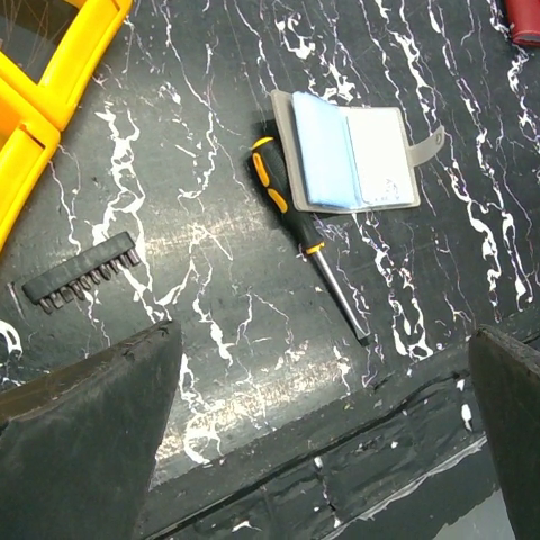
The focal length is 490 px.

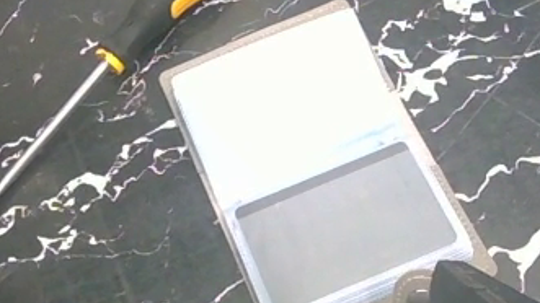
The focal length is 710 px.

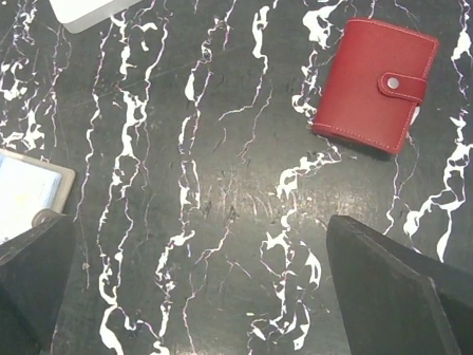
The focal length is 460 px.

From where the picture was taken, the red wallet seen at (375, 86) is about 0.376 m away.
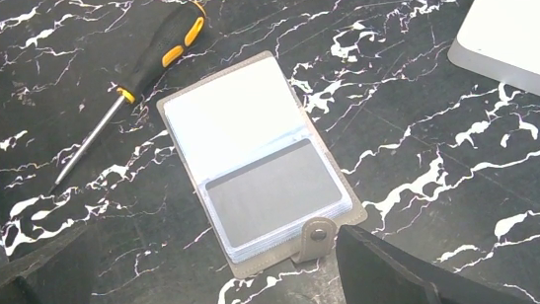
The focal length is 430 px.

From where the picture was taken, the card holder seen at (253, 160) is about 0.320 m away.
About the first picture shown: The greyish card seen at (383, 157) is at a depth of 0.467 m.
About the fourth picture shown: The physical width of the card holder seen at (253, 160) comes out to 0.101 m.
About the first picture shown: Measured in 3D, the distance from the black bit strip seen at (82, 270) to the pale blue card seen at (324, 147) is 0.213 m.
